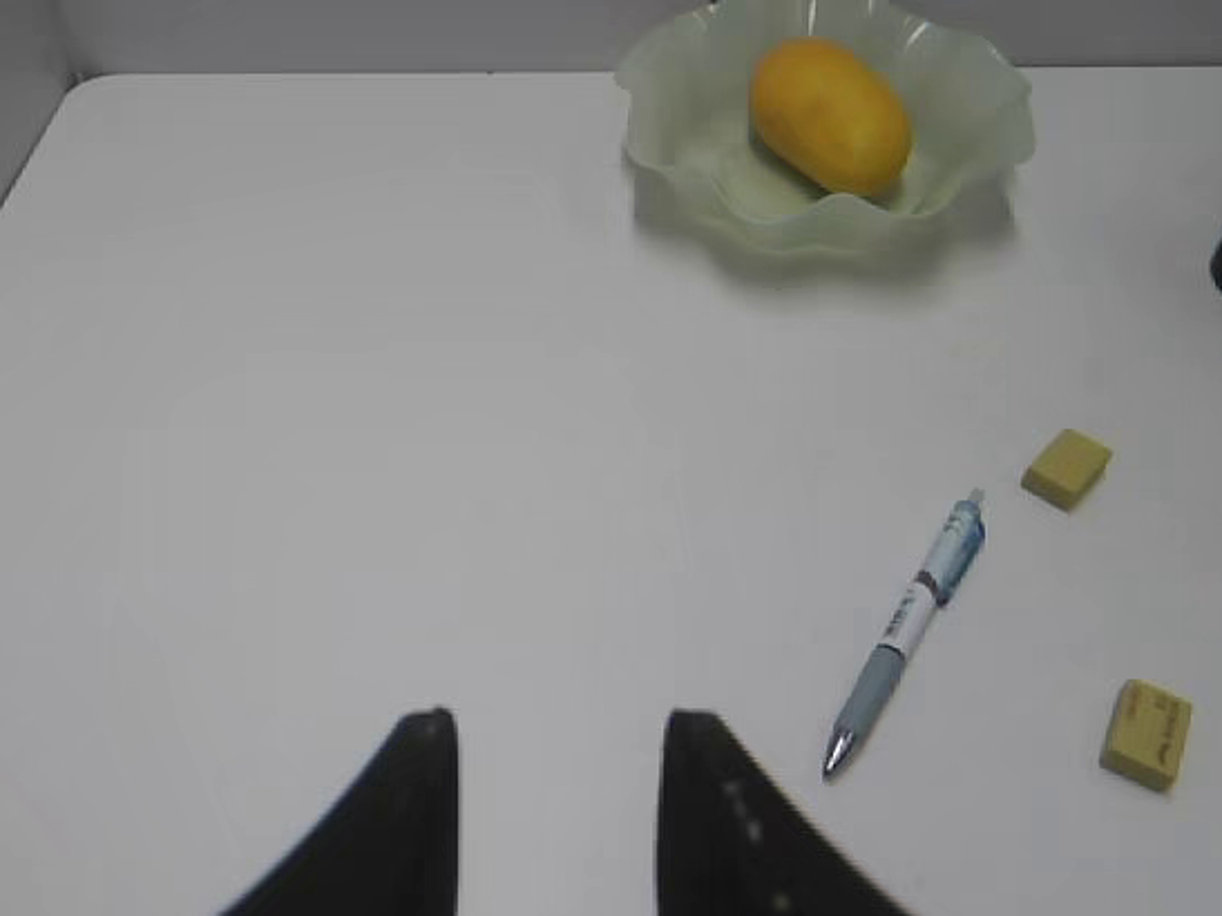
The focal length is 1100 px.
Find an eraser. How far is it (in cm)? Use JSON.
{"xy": [1149, 724], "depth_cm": 37.8}
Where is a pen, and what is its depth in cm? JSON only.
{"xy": [961, 537], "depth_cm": 43.2}
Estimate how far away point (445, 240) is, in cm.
58.1
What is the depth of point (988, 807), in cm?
36.9
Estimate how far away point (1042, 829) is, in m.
0.365
